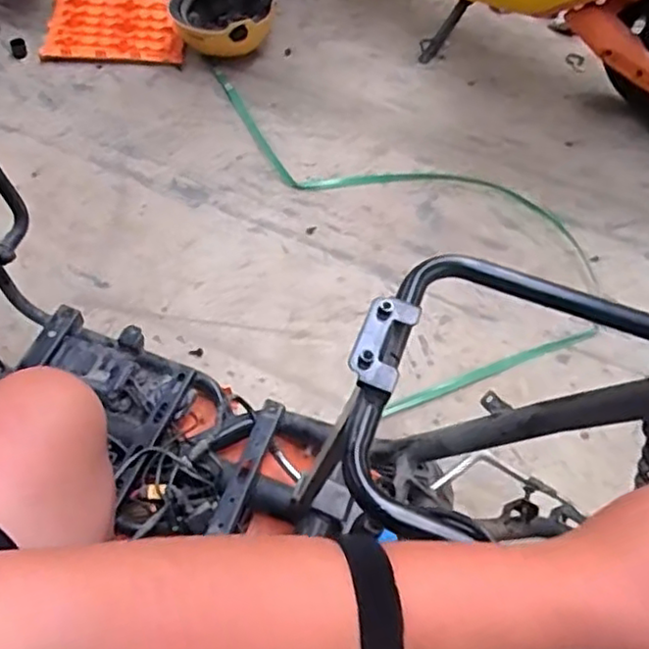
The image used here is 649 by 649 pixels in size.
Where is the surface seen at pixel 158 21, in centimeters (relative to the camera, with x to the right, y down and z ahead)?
(-39.8, -72.2, 151.4)

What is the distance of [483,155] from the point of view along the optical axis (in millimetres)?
1533

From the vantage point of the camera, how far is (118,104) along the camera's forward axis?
4.536 ft

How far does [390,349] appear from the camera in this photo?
1.481 ft

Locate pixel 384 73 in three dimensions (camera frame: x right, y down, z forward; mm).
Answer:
(141, -620, 1636)

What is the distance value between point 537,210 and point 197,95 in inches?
30.59

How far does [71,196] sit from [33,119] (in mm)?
235

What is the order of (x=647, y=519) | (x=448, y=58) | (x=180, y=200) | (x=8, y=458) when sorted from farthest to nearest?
(x=448, y=58) > (x=180, y=200) > (x=8, y=458) > (x=647, y=519)

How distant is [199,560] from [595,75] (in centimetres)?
183.4

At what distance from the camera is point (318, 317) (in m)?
1.202

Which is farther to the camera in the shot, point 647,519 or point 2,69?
point 2,69

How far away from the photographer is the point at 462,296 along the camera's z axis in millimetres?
1311

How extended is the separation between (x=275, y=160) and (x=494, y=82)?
0.658 metres

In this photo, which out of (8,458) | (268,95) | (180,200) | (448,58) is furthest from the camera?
(448,58)

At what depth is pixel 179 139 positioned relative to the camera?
137.2cm

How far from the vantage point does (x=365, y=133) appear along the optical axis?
1.476m

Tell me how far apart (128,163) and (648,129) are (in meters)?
1.239

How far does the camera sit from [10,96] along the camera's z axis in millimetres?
1350

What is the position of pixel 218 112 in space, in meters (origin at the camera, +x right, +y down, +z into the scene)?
(-0.238, -0.469, 1.423)

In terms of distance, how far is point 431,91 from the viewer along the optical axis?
1.639 meters

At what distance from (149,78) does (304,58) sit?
38.1 centimetres

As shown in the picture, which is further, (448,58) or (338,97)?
(448,58)

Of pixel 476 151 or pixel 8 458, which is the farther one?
pixel 476 151
